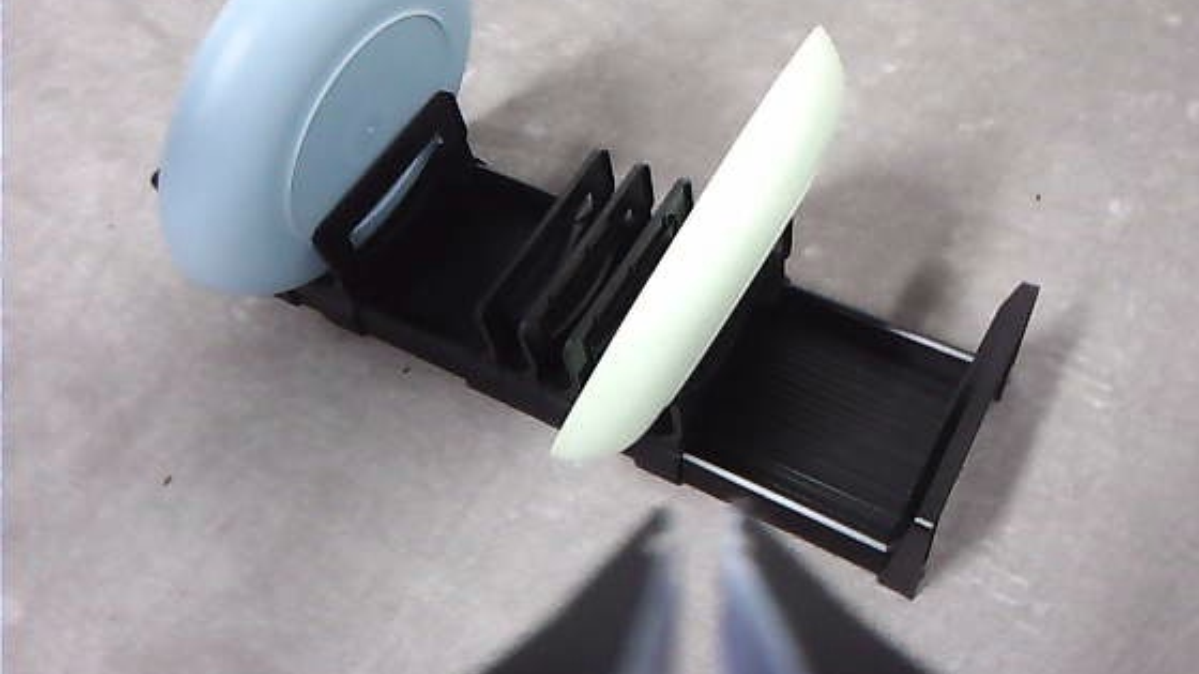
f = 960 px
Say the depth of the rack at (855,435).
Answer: about 44.7 centimeters
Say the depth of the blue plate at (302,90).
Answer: about 36.8 centimeters
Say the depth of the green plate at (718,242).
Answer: about 29.3 centimeters
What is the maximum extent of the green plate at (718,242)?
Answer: about 16.9 centimeters
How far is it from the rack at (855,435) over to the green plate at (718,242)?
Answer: about 18.3 centimeters
